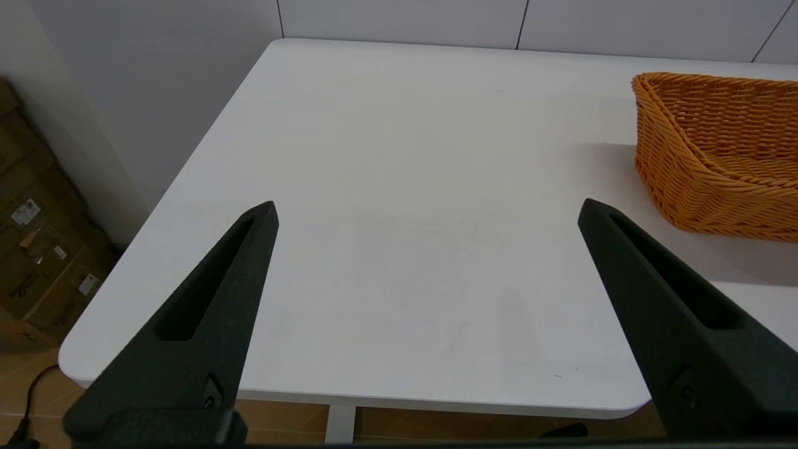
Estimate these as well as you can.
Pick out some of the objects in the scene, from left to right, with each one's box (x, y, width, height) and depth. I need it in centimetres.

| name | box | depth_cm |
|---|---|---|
| brown cardboard box | [0, 112, 44, 62] | 82.9 |
| brown cardboard box | [0, 218, 91, 101] | 87.7 |
| brown cardboard box | [0, 165, 82, 92] | 92.1 |
| brown cardboard box | [0, 231, 117, 115] | 94.9 |
| brown cardboard box | [0, 144, 54, 66] | 82.9 |
| brown wicker basket | [632, 72, 166, 171] | 46.5 |

